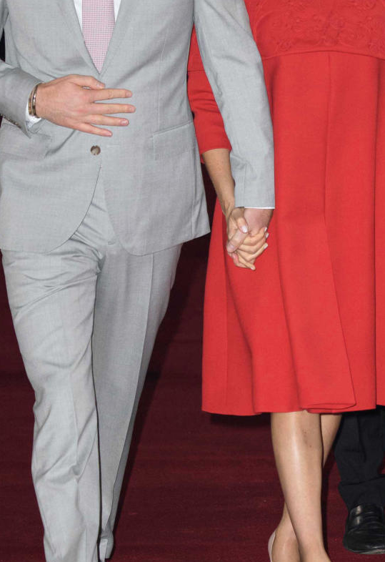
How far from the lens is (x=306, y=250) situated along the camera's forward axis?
5.89 m

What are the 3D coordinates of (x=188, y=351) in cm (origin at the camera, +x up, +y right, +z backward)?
(-25, -2, -1099)

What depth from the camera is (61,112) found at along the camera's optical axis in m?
5.39

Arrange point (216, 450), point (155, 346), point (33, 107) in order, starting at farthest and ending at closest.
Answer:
point (155, 346), point (216, 450), point (33, 107)

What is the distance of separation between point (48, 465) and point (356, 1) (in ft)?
3.76

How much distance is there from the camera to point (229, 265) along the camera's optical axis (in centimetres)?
599

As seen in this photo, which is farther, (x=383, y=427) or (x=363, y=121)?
(x=383, y=427)

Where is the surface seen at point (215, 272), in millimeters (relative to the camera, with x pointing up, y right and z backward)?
(17, 45, -6083)

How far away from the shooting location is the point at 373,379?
5982mm

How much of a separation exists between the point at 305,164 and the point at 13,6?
0.69 meters

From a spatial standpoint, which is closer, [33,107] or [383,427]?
[33,107]

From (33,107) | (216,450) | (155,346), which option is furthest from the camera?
(155,346)

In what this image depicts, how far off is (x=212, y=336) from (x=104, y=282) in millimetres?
383

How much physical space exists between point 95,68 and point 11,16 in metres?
0.20

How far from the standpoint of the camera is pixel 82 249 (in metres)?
5.67

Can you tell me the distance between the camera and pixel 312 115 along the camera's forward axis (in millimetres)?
5939

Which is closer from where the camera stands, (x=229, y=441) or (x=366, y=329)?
(x=366, y=329)

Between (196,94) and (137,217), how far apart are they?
478 mm

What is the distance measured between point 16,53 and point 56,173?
0.26 metres

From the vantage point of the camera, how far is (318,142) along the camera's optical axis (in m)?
5.96

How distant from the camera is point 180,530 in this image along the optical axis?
7.21m

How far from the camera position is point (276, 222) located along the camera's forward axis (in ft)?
19.4

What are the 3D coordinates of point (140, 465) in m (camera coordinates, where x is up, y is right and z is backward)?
(-0.49, -0.14, -8.26)
